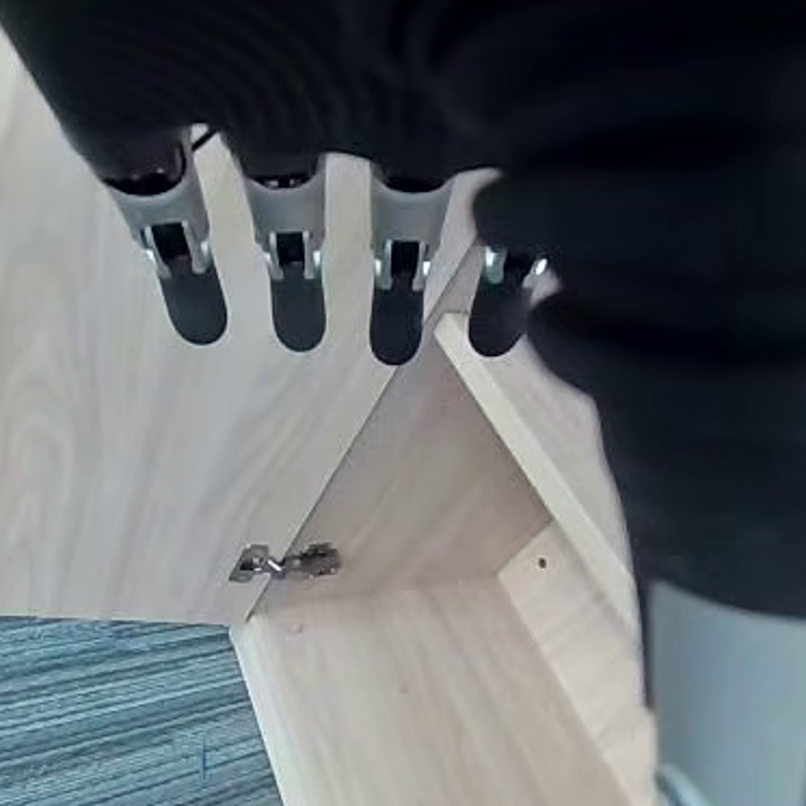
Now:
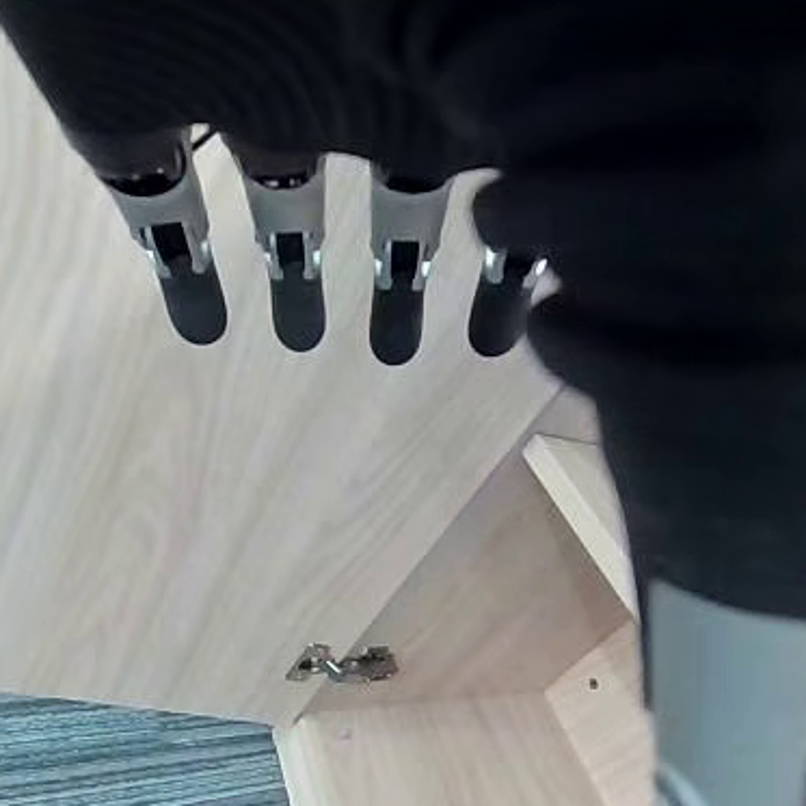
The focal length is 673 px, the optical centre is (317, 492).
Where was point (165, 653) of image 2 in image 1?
[100, 564]
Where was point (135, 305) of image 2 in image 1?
out of view
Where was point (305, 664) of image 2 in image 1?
[247, 565]
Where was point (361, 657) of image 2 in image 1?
[303, 555]
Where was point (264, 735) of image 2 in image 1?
[220, 636]
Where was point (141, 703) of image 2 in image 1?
[90, 614]
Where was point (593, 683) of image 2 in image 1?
[542, 563]
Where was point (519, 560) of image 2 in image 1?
[451, 446]
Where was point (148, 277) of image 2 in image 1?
out of view
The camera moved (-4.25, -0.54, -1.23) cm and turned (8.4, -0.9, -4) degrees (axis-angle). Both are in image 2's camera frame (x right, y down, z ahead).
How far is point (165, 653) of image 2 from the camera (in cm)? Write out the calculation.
Same point in image 1: (100, 564)
Lens distortion: small
With the camera's turn undone = (100, 564) rotated by (-8.4, 0.9, 4) degrees = (98, 650)
Disparity in x = 98 − 165 = -67 px
Pixels from centre = 98 − 317 = -219 px
Depth = (focal length × move right − pixels from centre × move ahead) / disparity = (673 × (-4.25) − (-219) × (-1.23)) / (-67) = (-2860.25 − 269.37) / (-67) = -3129.62 / (-67) = 46.7 cm
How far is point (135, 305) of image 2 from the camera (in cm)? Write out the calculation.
Same point in image 1: out of view, so can't triangulate
Depth ≈ 28.9 cm
